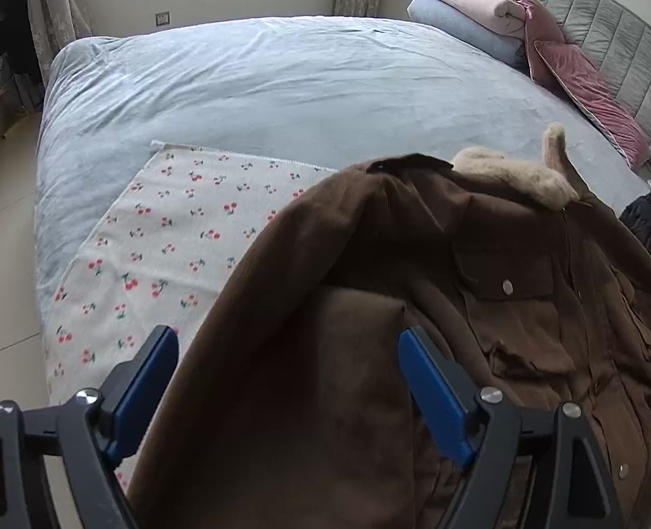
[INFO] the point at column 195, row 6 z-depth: 1327 millimetres
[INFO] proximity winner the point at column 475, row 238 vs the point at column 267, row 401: the point at column 267, row 401
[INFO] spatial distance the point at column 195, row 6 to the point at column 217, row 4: 132 millimetres
